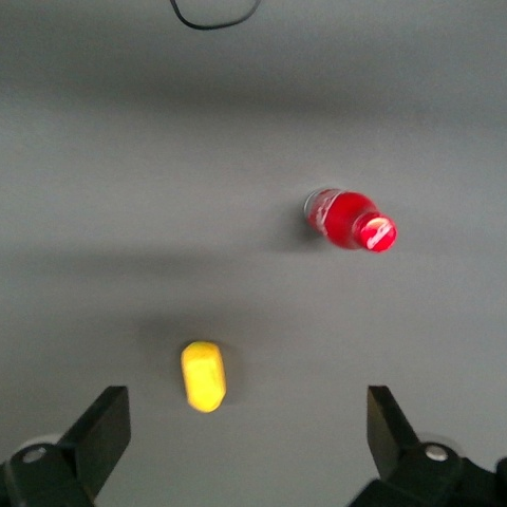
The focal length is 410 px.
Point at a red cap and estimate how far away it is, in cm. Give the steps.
Pixel: (375, 232)
Opposite edges: (354, 232), (396, 232)
Apparent size = 396 - 354 = 42 px
Physical size ≈ 2.9 cm
Depth = focal length × physical size / apparent size = 410 × 2.9 / 42 = 28.3 cm
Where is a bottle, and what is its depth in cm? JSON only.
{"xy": [346, 217], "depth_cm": 31.7}
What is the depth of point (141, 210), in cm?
44.3
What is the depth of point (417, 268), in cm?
48.3
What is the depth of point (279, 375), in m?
0.494
